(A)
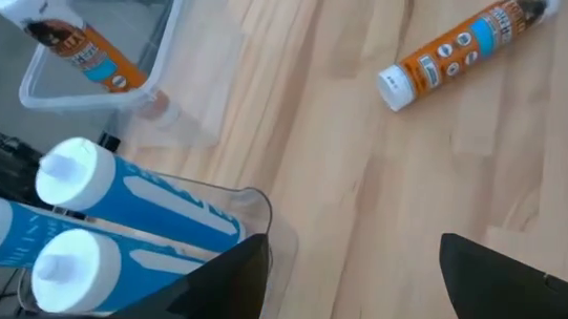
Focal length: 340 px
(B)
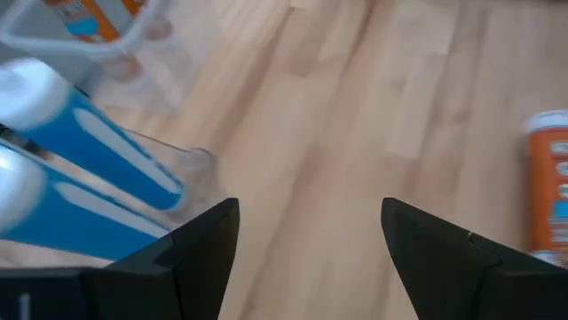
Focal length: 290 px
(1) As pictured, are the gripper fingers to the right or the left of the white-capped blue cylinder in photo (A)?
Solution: Right
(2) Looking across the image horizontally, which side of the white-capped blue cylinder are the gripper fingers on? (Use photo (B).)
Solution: Right
